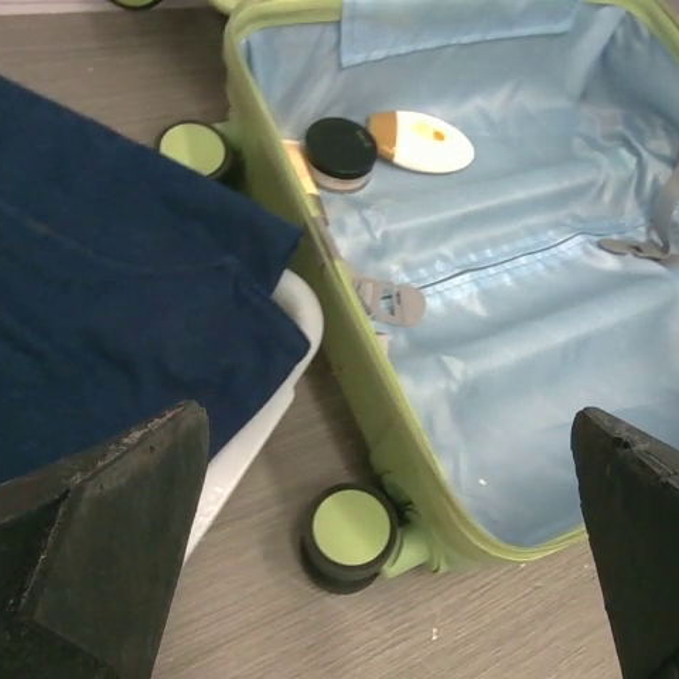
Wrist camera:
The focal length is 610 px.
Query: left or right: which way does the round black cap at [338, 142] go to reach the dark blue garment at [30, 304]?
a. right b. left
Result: b
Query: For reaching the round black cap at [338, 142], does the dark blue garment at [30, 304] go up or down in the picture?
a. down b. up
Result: b
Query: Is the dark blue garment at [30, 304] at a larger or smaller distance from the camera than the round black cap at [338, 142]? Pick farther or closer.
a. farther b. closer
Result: b
